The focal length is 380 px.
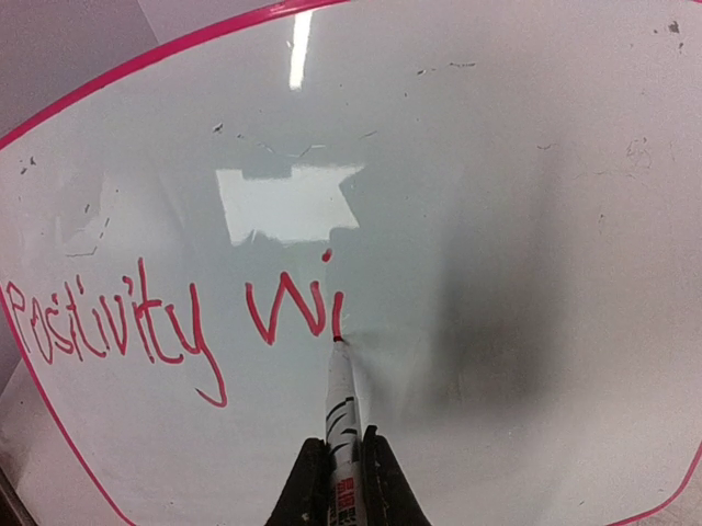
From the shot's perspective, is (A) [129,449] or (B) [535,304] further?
(A) [129,449]

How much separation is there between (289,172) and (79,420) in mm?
214

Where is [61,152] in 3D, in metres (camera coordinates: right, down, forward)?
(-0.132, -0.052, 0.139)

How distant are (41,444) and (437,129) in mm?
546

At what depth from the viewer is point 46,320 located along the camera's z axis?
6.70 inches

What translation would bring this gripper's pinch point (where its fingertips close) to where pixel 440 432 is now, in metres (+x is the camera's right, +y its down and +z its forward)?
(0.041, 0.024, 0.059)

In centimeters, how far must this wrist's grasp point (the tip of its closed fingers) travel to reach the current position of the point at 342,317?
5.7

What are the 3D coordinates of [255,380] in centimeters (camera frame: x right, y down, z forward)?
(-3.8, 5.2, 15.7)

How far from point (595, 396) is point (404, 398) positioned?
89 mm

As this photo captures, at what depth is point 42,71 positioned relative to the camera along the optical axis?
1.336 ft

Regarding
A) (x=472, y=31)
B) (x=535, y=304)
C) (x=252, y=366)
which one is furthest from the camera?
(x=252, y=366)

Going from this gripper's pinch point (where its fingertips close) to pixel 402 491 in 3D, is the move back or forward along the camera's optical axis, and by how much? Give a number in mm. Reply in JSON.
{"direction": "back", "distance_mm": 28}

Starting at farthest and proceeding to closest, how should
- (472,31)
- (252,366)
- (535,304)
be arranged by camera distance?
(252,366) > (535,304) > (472,31)

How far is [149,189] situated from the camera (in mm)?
138

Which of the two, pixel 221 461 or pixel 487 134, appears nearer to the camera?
pixel 487 134

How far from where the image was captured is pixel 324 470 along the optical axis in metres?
0.07

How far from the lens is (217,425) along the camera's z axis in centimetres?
16.9

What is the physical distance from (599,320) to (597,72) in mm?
96

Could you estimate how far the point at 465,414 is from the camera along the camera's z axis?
14.8 centimetres

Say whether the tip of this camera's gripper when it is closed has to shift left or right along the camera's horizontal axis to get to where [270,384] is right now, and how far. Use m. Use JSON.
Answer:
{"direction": "left", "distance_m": 0.034}

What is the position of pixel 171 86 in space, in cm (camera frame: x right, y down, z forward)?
(-6.6, -6.8, 12.4)

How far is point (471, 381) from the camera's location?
0.469ft

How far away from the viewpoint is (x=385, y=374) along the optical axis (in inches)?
5.78

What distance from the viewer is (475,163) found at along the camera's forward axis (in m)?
0.12

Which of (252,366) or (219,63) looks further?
(252,366)

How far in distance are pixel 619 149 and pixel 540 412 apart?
114 millimetres

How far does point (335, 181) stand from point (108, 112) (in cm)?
10.3
